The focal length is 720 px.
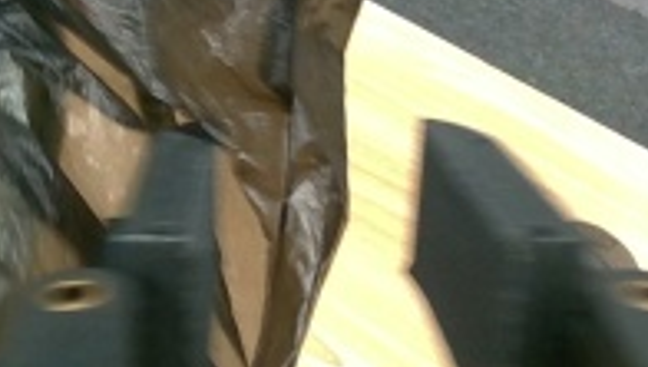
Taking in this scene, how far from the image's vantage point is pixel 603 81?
4.121 feet

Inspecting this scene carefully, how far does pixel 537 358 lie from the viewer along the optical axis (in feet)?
0.256

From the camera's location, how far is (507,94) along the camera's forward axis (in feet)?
1.256

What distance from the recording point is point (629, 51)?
1.308m

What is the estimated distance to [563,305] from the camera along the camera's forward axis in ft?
0.252

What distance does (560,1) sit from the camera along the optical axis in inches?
53.43

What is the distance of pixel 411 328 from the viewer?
0.993 ft

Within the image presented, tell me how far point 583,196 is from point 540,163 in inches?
0.97

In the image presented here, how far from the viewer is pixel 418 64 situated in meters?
0.385

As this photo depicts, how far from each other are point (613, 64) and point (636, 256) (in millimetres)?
1033

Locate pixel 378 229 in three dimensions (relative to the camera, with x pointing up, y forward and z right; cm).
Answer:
(-2.0, 32.5, 2.3)

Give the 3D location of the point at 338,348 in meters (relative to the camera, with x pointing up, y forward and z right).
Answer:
(-0.065, 0.292, 0.005)

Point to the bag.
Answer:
[285,100]
